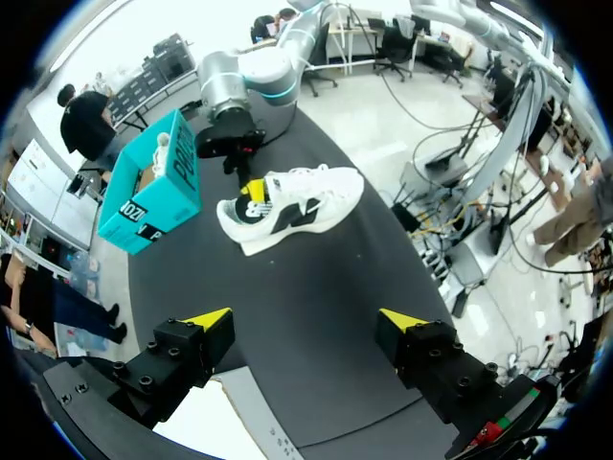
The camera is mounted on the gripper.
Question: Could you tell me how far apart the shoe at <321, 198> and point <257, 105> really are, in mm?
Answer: 582 millimetres

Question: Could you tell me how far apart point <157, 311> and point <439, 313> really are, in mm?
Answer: 618 millimetres

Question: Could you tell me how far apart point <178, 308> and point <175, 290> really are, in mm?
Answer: 42 millimetres

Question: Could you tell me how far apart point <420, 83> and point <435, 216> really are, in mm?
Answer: 2611 millimetres

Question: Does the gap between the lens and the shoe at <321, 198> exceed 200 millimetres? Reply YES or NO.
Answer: YES

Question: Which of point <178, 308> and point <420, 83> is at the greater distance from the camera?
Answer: Point <420, 83>

